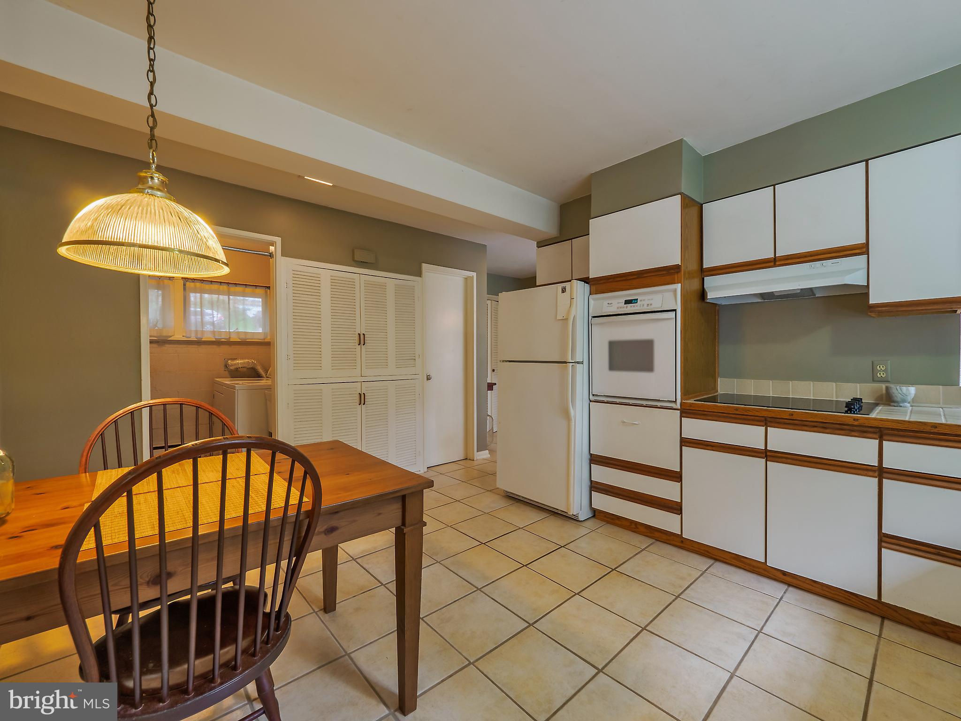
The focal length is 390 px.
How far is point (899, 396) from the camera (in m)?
1.951
